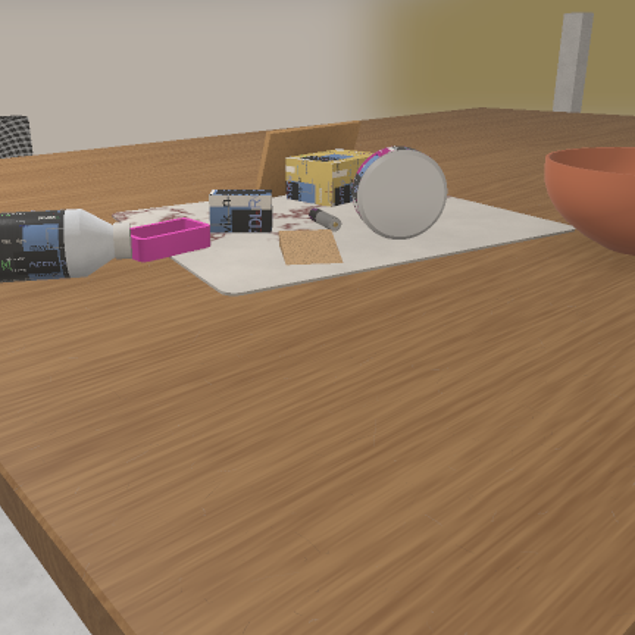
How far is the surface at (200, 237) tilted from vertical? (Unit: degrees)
1
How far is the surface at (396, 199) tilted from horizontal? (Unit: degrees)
90
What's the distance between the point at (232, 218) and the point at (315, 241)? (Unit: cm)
10
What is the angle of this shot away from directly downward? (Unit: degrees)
68
